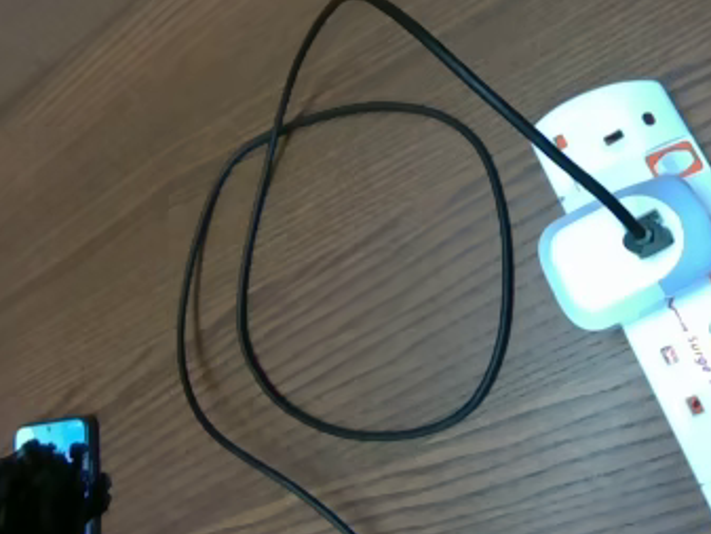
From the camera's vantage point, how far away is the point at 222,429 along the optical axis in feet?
1.41

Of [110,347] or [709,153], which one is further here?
[110,347]

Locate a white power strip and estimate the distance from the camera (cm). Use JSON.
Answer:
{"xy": [707, 332], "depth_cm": 27.4}

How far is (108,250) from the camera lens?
1.653ft

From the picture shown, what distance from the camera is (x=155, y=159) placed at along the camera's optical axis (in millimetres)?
493

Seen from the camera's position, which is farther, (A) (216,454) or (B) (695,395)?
(A) (216,454)

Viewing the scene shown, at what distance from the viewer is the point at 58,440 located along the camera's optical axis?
0.49m

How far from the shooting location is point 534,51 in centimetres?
35.6

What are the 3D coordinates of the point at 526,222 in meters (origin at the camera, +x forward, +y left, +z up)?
(0.347, -0.089, 0.023)

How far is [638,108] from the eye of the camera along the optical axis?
0.984 ft

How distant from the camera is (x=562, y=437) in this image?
1.068ft

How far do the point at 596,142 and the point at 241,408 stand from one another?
258 mm

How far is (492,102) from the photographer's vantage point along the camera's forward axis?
0.23m

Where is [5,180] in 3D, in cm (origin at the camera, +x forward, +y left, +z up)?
(57.8, 28.3, 7.1)

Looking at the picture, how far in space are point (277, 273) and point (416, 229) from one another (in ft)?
0.32

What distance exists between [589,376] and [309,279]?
0.564 feet

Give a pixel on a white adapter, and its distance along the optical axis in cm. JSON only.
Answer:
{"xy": [610, 258], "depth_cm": 26.8}

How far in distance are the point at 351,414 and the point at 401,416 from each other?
0.03 metres

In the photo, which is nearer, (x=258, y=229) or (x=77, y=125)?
(x=258, y=229)
